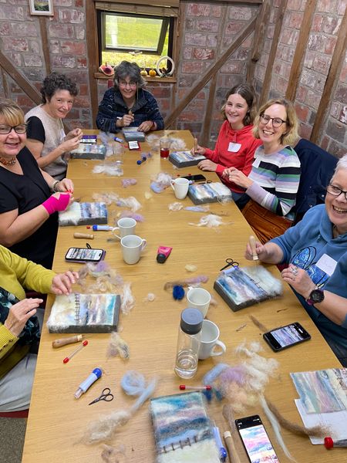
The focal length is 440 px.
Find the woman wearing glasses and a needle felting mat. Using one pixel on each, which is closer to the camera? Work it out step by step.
Woman wearing glasses: pixel (271, 171), depth ≈ 215.4 cm
Needle felting mat: pixel (247, 286), depth ≈ 145.6 cm
Compare the depths: 145.6 < 215.4
Closer to the camera: needle felting mat
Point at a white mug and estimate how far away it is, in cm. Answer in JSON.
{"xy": [210, 341], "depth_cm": 119.0}
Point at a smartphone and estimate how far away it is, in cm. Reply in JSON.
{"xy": [256, 440], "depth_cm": 105.6}
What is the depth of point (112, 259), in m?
1.573
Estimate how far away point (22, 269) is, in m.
1.523
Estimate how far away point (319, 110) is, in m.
2.555
